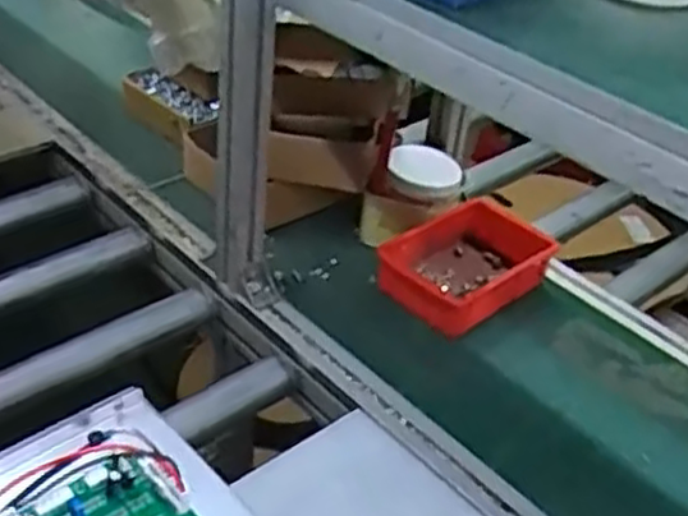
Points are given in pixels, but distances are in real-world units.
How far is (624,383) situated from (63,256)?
0.662 metres

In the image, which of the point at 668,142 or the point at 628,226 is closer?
the point at 668,142

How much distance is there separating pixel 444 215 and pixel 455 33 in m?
0.427

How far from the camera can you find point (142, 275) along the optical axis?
108.3cm

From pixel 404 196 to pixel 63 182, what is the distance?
46.4cm

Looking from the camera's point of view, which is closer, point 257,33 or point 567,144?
point 567,144

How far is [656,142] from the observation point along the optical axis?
1.924 feet

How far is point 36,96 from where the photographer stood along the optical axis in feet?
4.256

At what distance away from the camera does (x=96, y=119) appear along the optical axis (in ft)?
4.170

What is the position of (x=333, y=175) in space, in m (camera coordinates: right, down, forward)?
(-0.013, -0.100, 1.077)

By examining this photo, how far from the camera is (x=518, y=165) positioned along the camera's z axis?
51.60 inches

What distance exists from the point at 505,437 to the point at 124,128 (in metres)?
0.699

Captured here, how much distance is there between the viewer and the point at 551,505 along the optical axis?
0.863m

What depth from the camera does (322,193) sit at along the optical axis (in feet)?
3.646

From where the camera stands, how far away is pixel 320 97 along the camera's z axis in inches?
42.36

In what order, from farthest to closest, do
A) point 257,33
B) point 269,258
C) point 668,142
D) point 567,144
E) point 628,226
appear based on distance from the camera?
point 628,226, point 269,258, point 257,33, point 567,144, point 668,142

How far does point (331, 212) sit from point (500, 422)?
1.255 feet

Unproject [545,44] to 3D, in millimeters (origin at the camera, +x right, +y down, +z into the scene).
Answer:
(161, -172, 711)

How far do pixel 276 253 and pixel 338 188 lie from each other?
0.110 meters

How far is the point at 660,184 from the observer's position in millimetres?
606

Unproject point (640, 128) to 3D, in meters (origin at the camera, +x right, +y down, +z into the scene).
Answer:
(0.196, -0.086, 0.590)

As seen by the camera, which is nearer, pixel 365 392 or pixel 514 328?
pixel 365 392

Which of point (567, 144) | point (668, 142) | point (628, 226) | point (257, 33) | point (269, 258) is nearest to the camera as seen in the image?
point (668, 142)
